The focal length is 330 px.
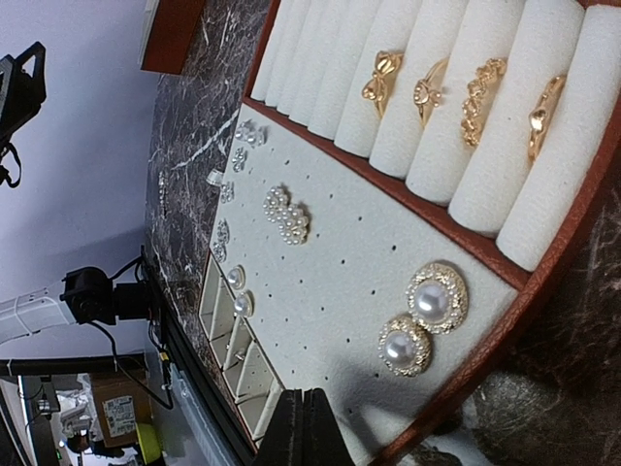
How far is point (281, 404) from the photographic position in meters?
0.08

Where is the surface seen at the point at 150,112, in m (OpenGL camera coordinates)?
(-0.331, 0.266, -0.647)

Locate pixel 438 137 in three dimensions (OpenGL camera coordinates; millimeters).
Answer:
(31, 22, -70)

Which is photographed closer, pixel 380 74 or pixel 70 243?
pixel 380 74

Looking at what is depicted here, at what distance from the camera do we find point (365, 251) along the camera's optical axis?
0.290 ft

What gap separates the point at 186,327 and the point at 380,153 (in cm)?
32.2

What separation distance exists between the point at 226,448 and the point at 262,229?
0.23m

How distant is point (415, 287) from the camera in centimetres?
7.0

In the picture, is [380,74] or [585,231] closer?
[585,231]

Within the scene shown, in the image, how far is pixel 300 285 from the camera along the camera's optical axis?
0.12m

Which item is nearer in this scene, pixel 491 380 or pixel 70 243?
pixel 491 380

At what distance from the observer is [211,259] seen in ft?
0.65

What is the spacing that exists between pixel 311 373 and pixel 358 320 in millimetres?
33

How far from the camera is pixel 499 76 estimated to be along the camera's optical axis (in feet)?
0.18

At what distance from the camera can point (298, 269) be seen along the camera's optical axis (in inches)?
4.56

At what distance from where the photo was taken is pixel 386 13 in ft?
0.26

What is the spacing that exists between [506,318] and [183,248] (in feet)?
1.09

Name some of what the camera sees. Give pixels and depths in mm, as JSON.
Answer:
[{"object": "tray", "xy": [340, 291], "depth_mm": 97}]
